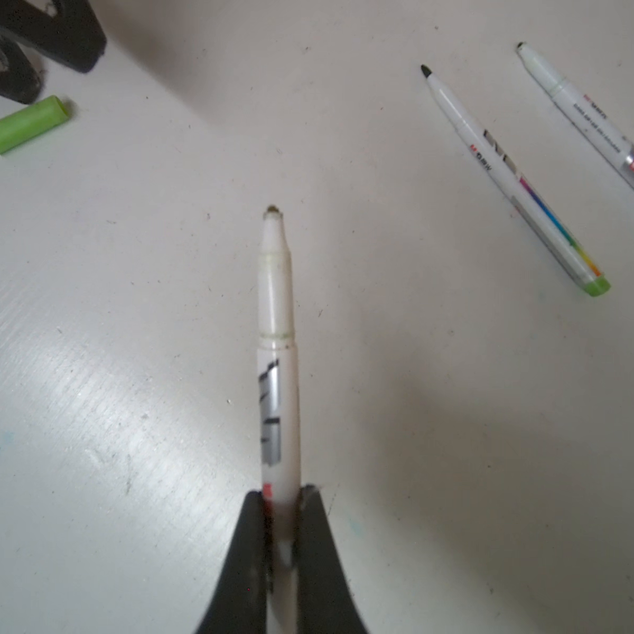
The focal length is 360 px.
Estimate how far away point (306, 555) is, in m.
0.067
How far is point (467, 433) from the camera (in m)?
0.171
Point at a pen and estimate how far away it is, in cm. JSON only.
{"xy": [565, 247], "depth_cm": 17.2}
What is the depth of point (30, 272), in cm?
17.8
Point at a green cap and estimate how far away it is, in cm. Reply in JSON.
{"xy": [43, 115], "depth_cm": 17.8}
